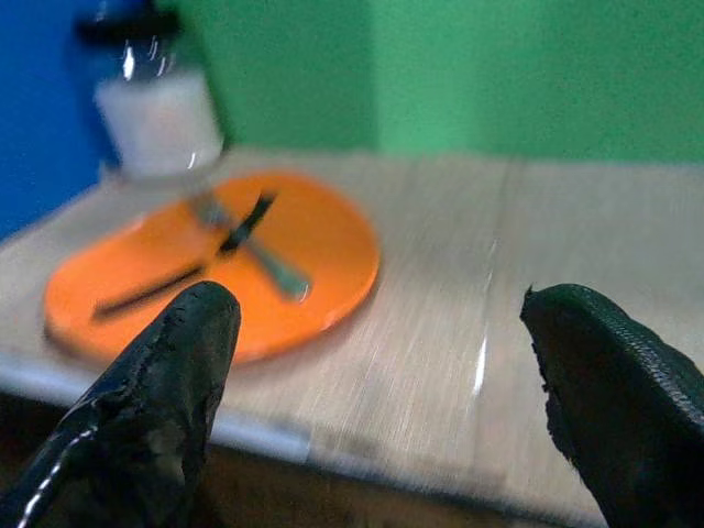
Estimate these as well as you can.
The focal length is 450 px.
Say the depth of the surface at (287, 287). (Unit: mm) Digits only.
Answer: 284
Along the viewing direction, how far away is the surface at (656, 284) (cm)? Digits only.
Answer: 28.1
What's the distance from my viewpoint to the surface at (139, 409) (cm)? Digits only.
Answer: 6.1
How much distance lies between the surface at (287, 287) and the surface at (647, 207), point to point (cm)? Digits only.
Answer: 29.1
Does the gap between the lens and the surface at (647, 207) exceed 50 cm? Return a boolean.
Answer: False
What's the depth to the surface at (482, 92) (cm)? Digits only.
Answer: 40.7
